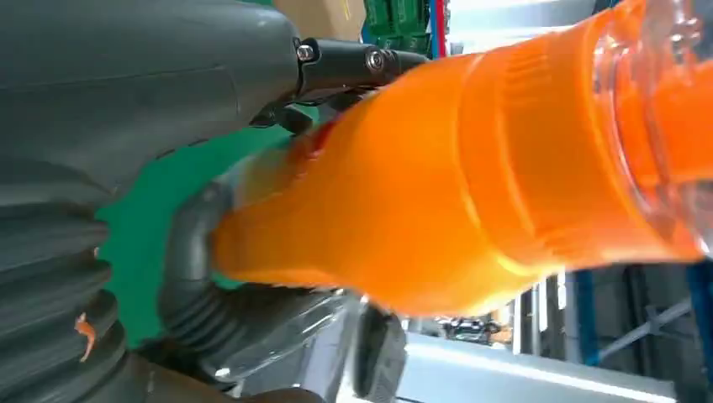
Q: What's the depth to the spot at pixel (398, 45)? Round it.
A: approx. 3.2 m
